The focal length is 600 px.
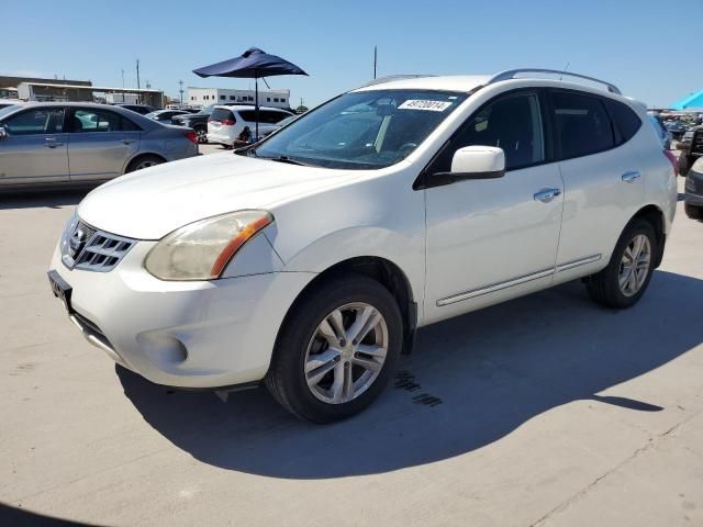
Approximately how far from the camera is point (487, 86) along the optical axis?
3568mm

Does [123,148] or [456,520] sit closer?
[456,520]

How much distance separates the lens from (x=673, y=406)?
329cm

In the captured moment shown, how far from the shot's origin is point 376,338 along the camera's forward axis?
3.11 m

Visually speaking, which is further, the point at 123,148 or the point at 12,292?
the point at 123,148

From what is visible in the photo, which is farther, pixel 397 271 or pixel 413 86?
pixel 413 86

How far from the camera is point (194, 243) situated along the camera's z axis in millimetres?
2529

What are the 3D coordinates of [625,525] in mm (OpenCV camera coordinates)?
(1075, 1027, 2352)

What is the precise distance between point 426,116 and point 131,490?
243 centimetres

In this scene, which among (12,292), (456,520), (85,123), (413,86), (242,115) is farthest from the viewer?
(242,115)

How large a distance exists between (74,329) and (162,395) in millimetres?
1222

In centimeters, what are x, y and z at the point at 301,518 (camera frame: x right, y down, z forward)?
(-19, 99, 233)

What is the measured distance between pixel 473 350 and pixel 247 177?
1.88m

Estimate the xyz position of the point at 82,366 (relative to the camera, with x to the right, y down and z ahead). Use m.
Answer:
(-1.58, 0.60, 3.53)

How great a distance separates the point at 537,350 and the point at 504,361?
33 cm

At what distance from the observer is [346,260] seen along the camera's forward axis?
9.44 feet

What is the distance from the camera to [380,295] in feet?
9.78

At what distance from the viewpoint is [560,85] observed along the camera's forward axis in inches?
160

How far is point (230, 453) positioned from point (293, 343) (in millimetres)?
594

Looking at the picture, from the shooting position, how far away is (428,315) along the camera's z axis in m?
3.28

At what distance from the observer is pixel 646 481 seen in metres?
2.62

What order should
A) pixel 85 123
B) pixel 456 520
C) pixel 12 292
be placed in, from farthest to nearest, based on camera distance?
pixel 85 123 > pixel 12 292 > pixel 456 520

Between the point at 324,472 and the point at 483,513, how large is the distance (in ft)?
2.26
